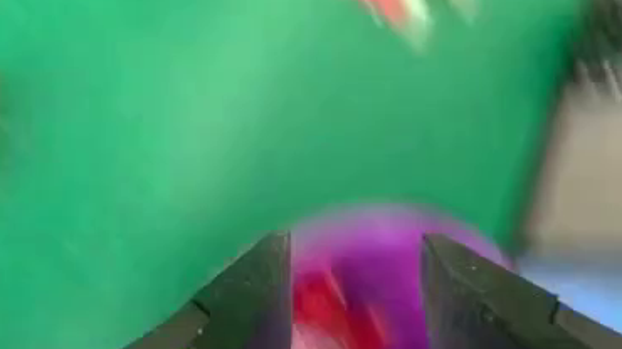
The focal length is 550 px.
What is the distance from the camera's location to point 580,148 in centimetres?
41.0

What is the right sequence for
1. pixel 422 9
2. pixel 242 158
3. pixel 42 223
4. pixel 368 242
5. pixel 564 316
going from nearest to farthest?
pixel 564 316
pixel 368 242
pixel 42 223
pixel 242 158
pixel 422 9

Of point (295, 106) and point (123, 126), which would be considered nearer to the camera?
point (123, 126)

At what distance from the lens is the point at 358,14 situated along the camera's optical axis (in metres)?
0.346

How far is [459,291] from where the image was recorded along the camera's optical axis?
84 millimetres

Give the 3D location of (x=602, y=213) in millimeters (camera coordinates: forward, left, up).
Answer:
(420, -225, -30)

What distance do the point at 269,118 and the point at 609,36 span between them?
0.245m

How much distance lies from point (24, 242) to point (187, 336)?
0.255m

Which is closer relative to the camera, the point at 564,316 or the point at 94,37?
the point at 564,316

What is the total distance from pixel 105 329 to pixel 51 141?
0.345ft

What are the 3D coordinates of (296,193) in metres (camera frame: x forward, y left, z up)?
(0.332, 0.009, -0.012)

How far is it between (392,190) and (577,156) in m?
0.160

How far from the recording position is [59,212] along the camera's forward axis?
28.7 centimetres

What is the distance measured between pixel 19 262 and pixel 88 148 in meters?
0.068

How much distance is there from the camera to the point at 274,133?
1.076ft

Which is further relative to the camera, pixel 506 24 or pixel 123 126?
pixel 506 24

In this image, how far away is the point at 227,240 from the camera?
1.044 feet

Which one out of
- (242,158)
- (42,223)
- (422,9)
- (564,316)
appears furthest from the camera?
(422,9)

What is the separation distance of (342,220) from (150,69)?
0.478 ft

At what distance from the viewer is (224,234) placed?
31.7 centimetres

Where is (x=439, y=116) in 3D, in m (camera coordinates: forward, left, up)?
(0.366, -0.086, 0.039)

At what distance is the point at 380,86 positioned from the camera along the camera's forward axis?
1.153ft

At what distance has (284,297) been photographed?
0.289ft
